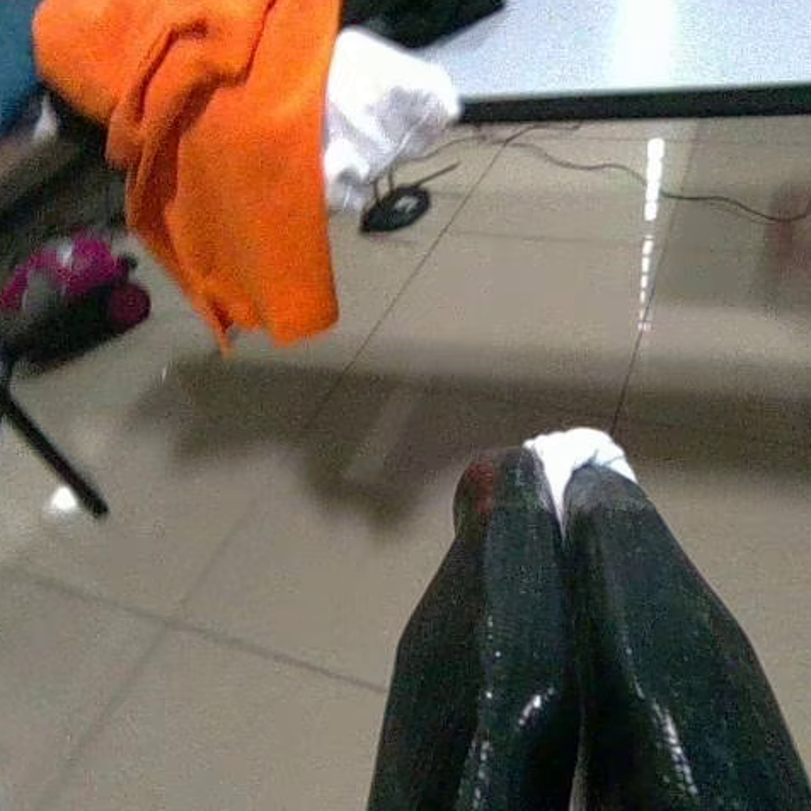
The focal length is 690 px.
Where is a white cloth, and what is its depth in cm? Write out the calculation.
Pixel: (392, 103)
Edge pixels: (325, 117), (451, 125)
Size in pixels = sqrt((451 - 325)**2 + (125 - 117)**2) = 126 px
Real size ~ 8.9 cm
Distance = focal length * real size / size in pixels = 690 * 8.9 / 126 = 48.7 cm
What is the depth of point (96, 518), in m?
1.127
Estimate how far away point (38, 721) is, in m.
0.904
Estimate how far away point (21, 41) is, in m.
0.534
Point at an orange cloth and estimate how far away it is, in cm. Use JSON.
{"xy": [207, 82], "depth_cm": 46.4}
